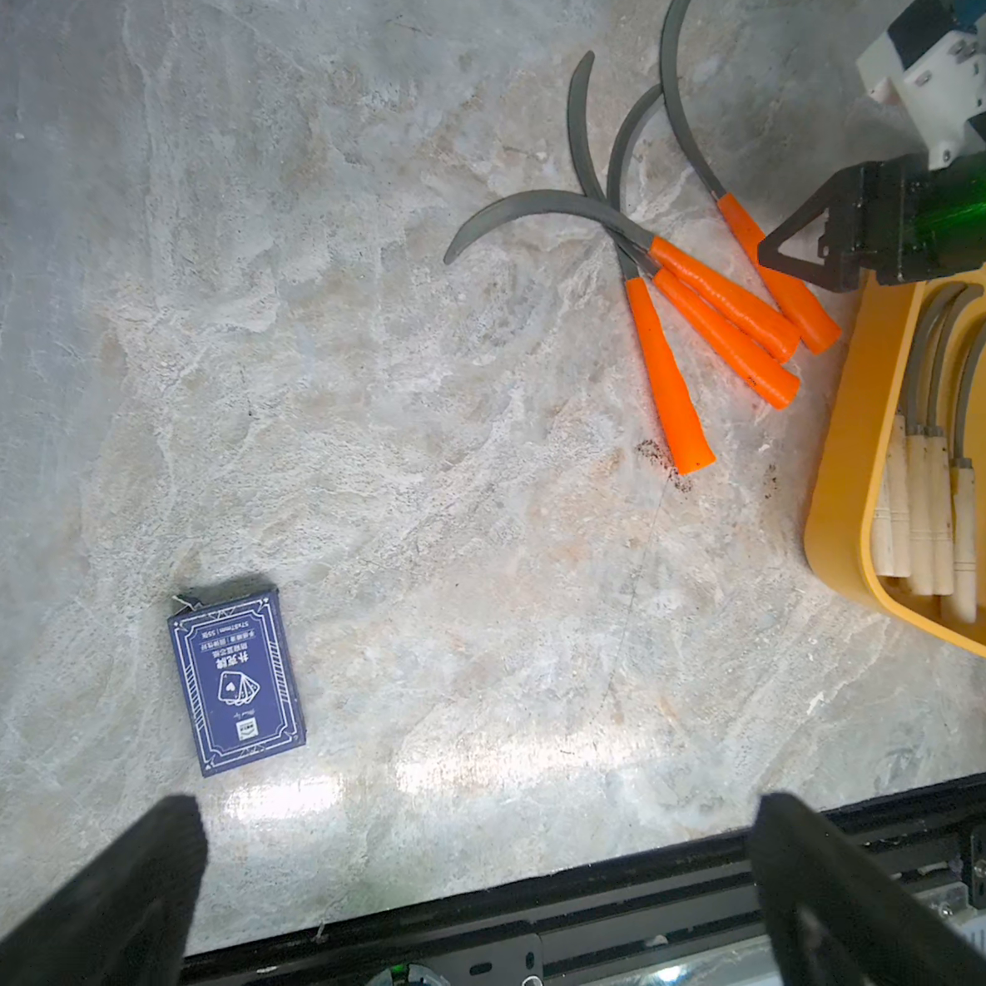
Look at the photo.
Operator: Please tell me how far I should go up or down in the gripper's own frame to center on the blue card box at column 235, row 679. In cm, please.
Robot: down: 15.3 cm
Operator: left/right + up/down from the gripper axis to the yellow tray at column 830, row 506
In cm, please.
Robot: right: 27.7 cm, down: 11.5 cm
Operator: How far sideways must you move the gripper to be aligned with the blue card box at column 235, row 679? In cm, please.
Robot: left: 14.2 cm
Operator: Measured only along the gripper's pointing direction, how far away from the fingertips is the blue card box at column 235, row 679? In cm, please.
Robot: about 18.9 cm
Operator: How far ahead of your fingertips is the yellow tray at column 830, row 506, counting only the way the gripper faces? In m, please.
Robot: about 0.324 m
